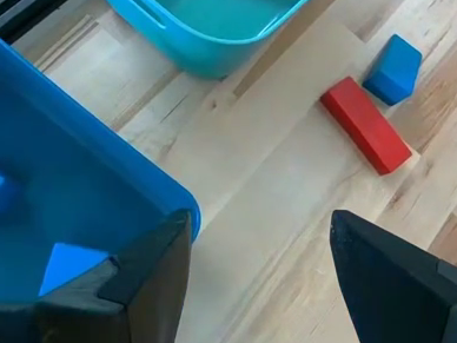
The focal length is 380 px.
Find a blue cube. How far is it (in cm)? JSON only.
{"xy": [396, 68], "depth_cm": 28.7}
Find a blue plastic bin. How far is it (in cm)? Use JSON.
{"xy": [31, 100], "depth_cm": 24.9}
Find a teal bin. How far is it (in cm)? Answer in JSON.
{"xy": [196, 34], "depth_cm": 19.8}
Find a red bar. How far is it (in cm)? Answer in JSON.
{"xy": [365, 125], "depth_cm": 27.7}
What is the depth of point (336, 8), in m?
0.313
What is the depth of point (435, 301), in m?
0.063
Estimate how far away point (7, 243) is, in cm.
23.1
